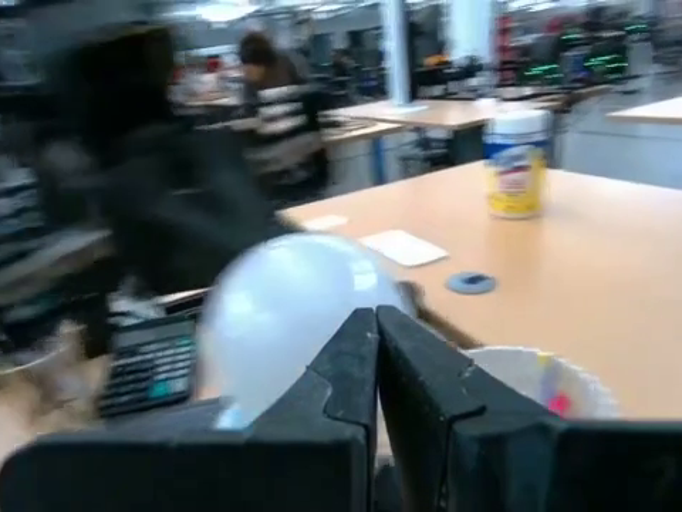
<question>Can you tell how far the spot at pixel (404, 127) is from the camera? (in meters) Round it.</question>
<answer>Maybe 2.35 meters.</answer>
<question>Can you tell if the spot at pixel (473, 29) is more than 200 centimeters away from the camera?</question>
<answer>yep</answer>
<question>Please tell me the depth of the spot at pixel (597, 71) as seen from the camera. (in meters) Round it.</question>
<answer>3.33 meters.</answer>
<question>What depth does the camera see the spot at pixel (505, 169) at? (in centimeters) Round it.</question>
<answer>92 centimeters, roughly.</answer>
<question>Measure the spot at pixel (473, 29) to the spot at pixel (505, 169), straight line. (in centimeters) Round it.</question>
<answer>Around 312 centimeters.</answer>
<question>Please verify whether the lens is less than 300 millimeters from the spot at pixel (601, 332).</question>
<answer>nope</answer>
